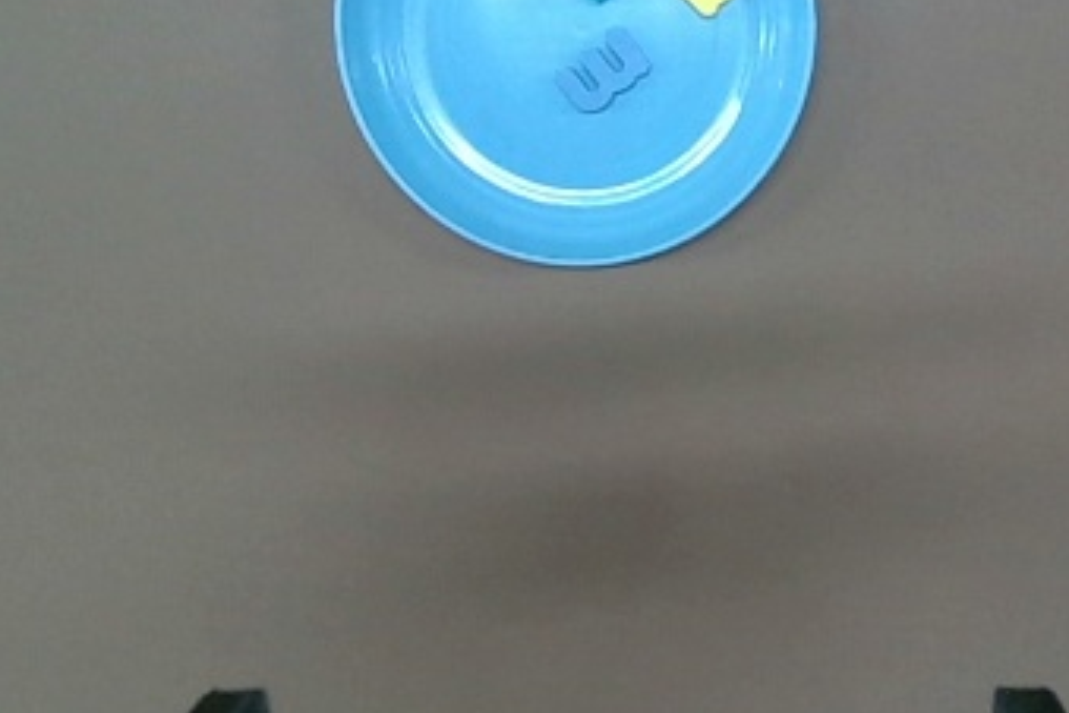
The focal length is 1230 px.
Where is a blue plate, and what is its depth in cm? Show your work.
Position in the image: (581, 111)
Opposite edges: (338, 23), (815, 23)
Size in pixels = 815 - 338 = 477 px
Actual size: about 19.6 cm
Depth = focal length * actual size / size in pixels = 1230 * 19.6 / 477 = 50.5 cm
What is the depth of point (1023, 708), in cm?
14.3
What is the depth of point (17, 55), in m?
0.517
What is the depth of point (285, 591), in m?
0.560
